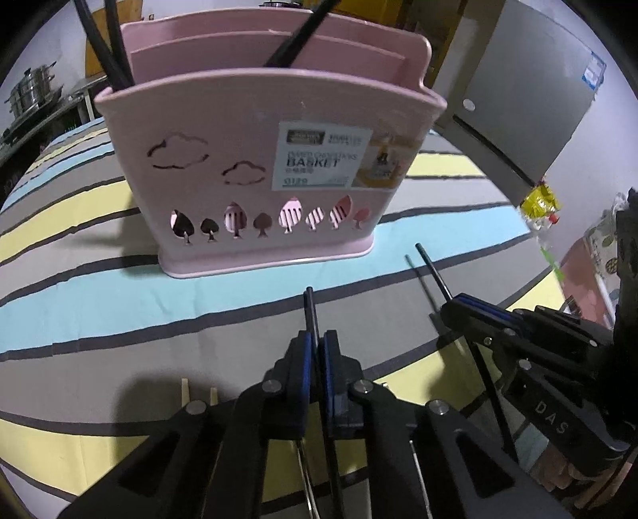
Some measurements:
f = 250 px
As the crow flies, the basket at column 223, row 168 to the glossy paper label at column 323, row 160 is 41 mm.
Comparing how far the glossy paper label at column 323, row 160 and the point at column 353, row 415 are from the camera, the nearer is the point at column 353, row 415.
As far as I can tell, the basket at column 223, row 168 is 86 mm from the camera.
Weighing the point at column 433, row 214 against the point at column 316, row 123 for camera distance, the nearer is the point at column 316, row 123.
As for the point at column 378, row 163 and the point at column 410, row 197, the farther away is the point at column 410, row 197.
The z-distance from the camera to the point at column 505, row 365 is 83 mm.
The point at column 378, row 163 and the point at column 316, row 123 are 38 mm apart.
